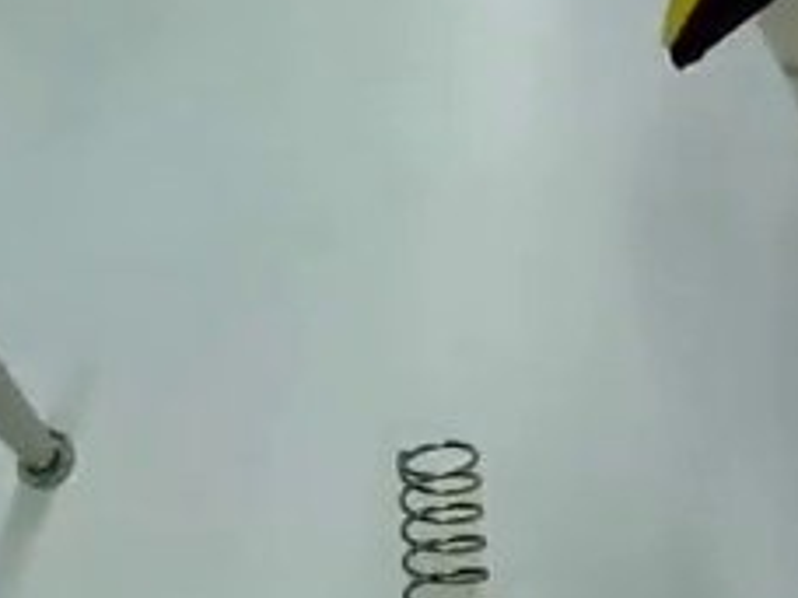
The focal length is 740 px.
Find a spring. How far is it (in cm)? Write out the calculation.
Pixel: (442, 547)
Edge pixels: (405, 584), (489, 578)
Size in pixels = √((489 - 405)² + (584 - 578)²) = 84 px
Real size ≈ 1.9 cm
Distance from the camera = focal length × real size / size in pixels = 740 × 1.9 / 84 = 16.7 cm
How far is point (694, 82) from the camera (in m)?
0.291
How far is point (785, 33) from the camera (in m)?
1.996
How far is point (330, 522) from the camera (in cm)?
16.5
